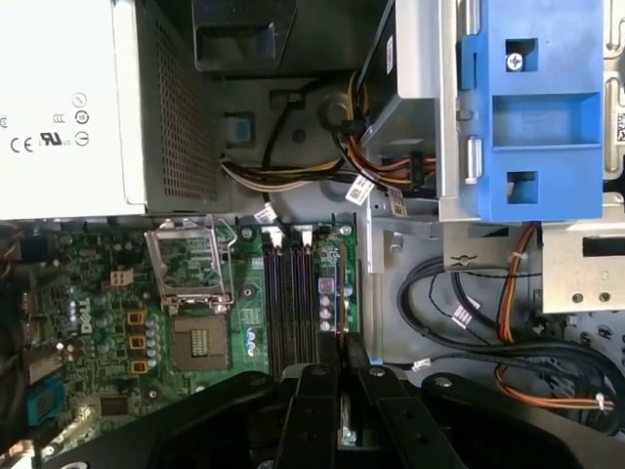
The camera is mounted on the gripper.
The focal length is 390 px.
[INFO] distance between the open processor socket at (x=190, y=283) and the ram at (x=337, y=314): 11.0cm.
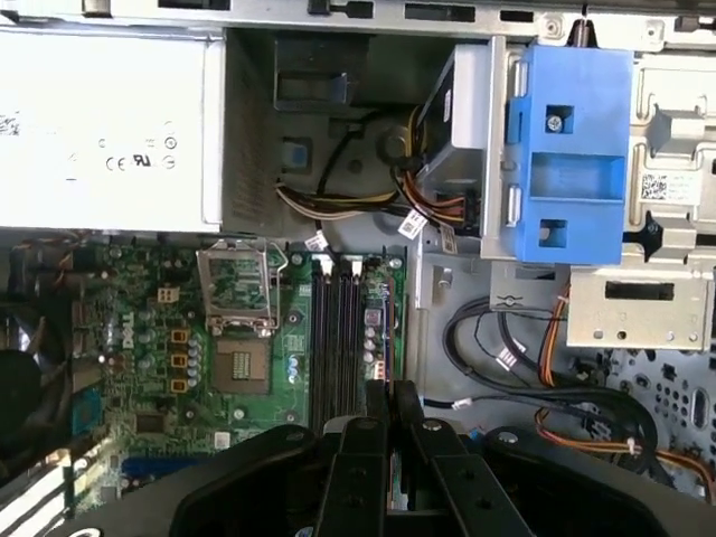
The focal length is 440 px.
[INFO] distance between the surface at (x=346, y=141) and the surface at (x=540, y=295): 17.4cm.
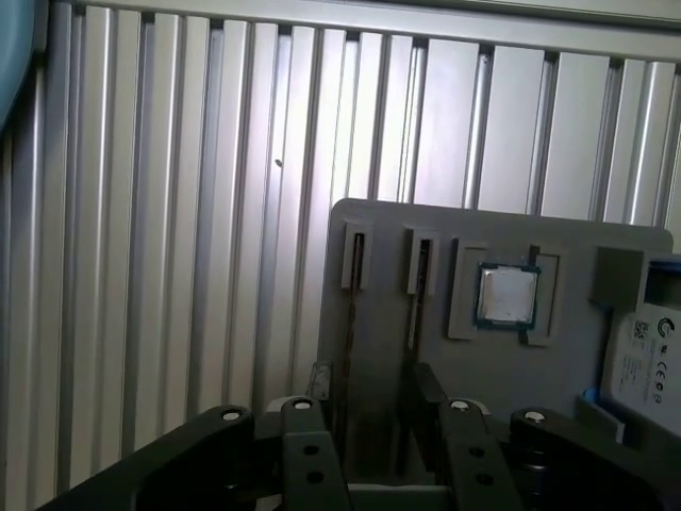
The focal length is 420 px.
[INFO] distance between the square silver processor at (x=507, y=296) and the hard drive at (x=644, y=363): 7.6cm.
